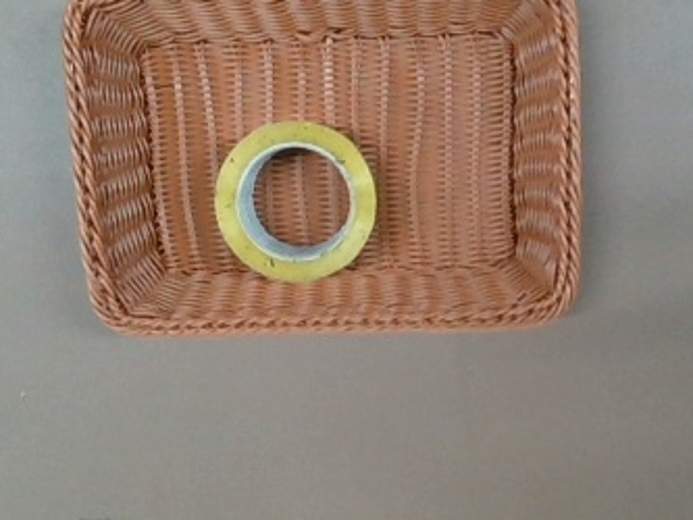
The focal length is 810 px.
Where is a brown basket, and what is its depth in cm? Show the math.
Location: (442, 67)
Edges: (73, 155), (578, 146)
Size in pixels = sqrt((578 - 73)**2 + (155 - 146)**2) = 505 px
Physical size ~ 34.5 cm
Distance from the camera = focal length * physical size / size in pixels = 810 * 34.5 / 505 = 55.3 cm
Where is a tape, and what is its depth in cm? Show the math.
Location: (284, 261)
Edges: (215, 201), (375, 201)
Size in pixels = 375 - 215 = 160 px
Physical size ~ 11.1 cm
Distance from the camera = focal length * physical size / size in pixels = 810 * 11.1 / 160 = 56.2 cm
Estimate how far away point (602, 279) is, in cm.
62.8
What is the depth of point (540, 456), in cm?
65.0
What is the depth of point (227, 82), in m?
0.597
